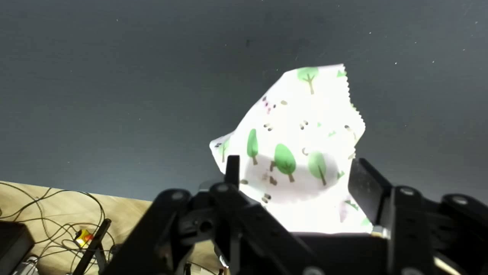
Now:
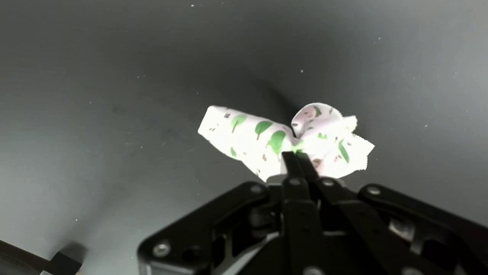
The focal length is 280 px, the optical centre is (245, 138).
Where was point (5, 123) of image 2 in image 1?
[161, 96]
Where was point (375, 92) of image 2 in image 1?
out of view
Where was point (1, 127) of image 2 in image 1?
[159, 101]
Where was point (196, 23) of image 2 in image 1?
out of view
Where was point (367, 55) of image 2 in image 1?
out of view
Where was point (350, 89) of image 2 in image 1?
out of view
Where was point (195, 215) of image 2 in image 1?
on the gripper
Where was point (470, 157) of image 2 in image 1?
out of view
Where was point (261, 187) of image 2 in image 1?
on the gripper
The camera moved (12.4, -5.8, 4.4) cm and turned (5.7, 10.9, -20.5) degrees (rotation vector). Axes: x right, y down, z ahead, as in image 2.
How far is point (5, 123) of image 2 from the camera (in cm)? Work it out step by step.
In image 1: (161, 96)
Lens distortion: small
Without the rotation = (161, 96) rotated by (-5.7, -10.9, 20.5) degrees = (119, 84)
Disparity in x = 119 - 5 = 114 px
Pixels from centre = 119 - 245 = -126 px
Depth = (focal length × move right - pixels from centre × move ahead) / disparity = (280 × 12.4 - (-126) × 4.4) / 114 = (3472 - (-554.4)) / 114 = 4026.4 / 114 = 35.3 cm
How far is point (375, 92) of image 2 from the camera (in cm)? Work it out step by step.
In image 1: out of view, so can't triangulate
Depth ≈ 29.4 cm
